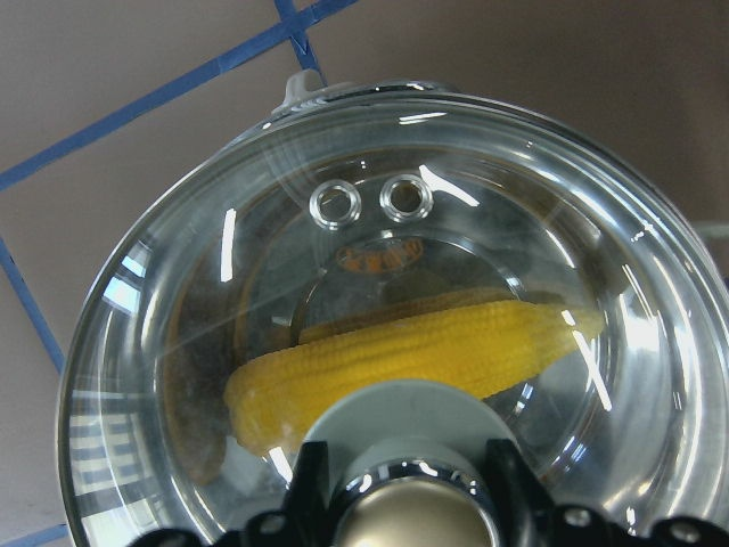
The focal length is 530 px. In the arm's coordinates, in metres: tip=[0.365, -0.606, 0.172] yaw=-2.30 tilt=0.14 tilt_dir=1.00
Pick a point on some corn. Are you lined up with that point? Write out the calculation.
Corn: at (484, 348)
Going straight down, the gripper lands at: (407, 467)
Error right in the image ≈ 0.029 m
Error up in the image ≈ 0.016 m
Image right, in the arm's axes = (cos(yaw), sin(yaw)) = (cos(-2.30), sin(-2.30)) = (-0.666, -0.746)
Image up, in the arm's axes = (-sin(yaw), cos(yaw)) = (0.746, -0.666)
Move = error right · image right + error up · image up = 0.029 · (-0.666, -0.746) + 0.016 · (0.746, -0.666) = (-0.007, -0.032) m
Goal = tip + move = (0.365, -0.606) + (-0.007, -0.032) = (0.358, -0.638) m
Distance to move = √((-0.007)² + (-0.032)²) = 0.033 m
Lined up (within 0.02 m)? 0.033 ≥ 0.02, so no
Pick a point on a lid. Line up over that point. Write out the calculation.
Lid: at (530, 278)
Going straight down, the gripper lands at: (407, 467)
Error right in the image ≈ 0.050 m
Error up in the image ≈ 0.046 m
Image right, in the arm's axes = (cos(yaw), sin(yaw)) = (cos(-2.30), sin(-2.30)) = (-0.666, -0.746)
Image up, in the arm's axes = (-sin(yaw), cos(yaw)) = (0.746, -0.666)
Move = error right · image right + error up · image up = 0.050 · (-0.666, -0.746) + 0.046 · (0.746, -0.666) = (0.001, -0.068) m
Goal = tip + move = (0.365, -0.606) + (0.001, -0.068) = (0.366, -0.674) m
Distance to move = √(0.001² + (-0.068)²) = 0.068 m
Already lined up (within 0.02 m)? 0.068 ≥ 0.02, so no
